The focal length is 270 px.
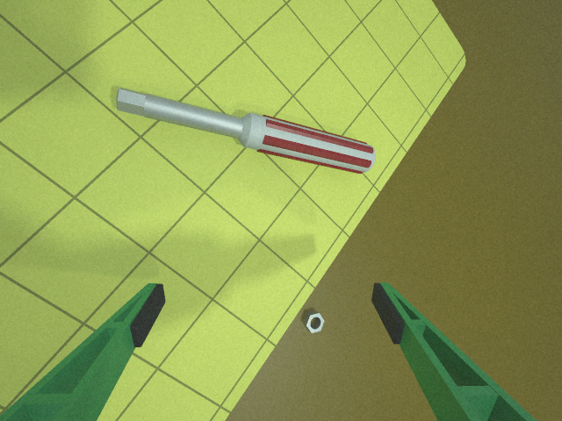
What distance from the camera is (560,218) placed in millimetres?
257

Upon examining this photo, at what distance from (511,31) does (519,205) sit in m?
0.150

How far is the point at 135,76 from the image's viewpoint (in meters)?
0.121

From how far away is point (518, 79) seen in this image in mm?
237

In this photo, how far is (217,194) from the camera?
0.436 ft

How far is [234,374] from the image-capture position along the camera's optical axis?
0.437 ft

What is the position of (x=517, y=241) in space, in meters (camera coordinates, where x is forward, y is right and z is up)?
(0.229, 0.198, -0.026)

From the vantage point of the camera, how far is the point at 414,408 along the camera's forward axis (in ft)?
0.587

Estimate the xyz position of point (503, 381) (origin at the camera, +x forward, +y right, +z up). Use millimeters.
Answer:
(216, 175, -135)

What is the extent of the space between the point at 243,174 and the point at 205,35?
2.72 inches

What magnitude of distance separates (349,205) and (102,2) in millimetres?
152

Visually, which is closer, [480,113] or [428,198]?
[428,198]

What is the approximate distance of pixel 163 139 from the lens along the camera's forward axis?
124mm

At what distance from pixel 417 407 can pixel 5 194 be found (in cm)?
24.8

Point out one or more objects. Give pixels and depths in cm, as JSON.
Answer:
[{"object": "nut", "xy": [317, 323], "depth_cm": 15.1}, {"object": "screwdriver", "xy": [256, 132], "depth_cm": 12.4}]

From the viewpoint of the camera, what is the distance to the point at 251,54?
0.142m

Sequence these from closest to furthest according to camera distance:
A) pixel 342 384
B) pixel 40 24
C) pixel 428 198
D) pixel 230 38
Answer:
pixel 40 24
pixel 230 38
pixel 342 384
pixel 428 198

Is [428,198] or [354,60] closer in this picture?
[354,60]
